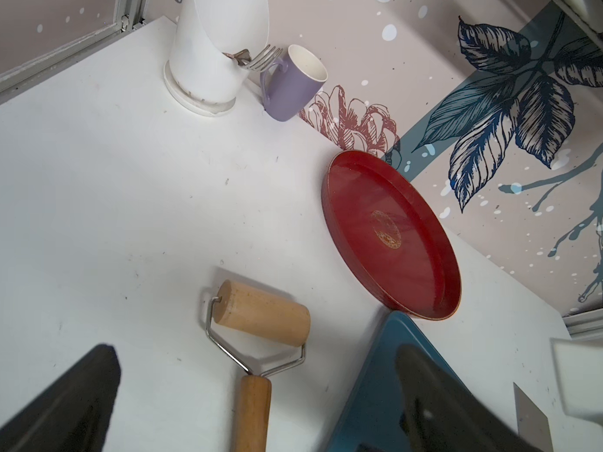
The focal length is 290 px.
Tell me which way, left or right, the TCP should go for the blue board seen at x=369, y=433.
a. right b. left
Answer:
a. right
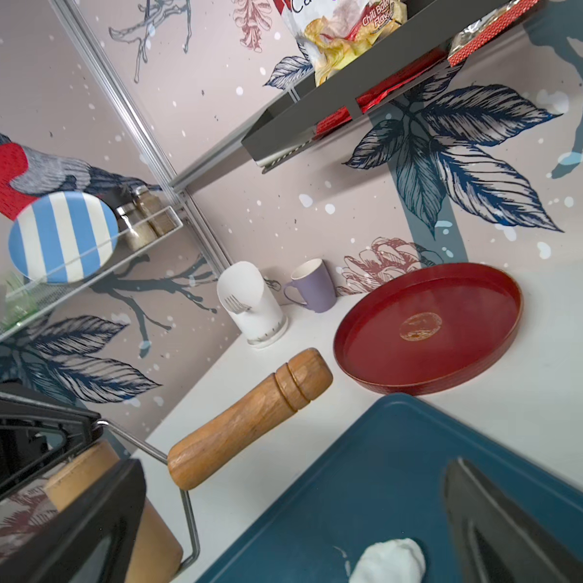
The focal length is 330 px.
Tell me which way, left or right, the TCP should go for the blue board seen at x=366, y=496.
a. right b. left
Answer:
a. right
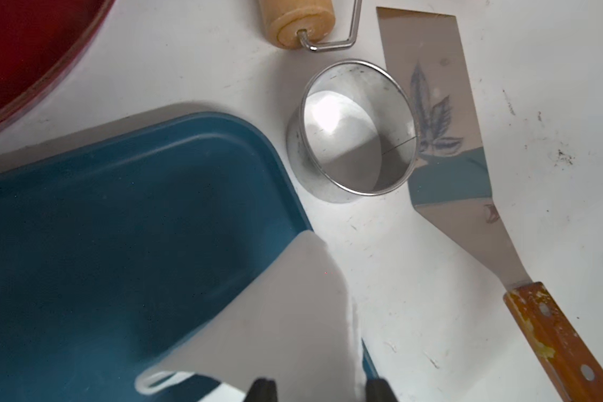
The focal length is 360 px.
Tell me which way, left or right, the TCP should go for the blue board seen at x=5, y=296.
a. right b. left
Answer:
b. left
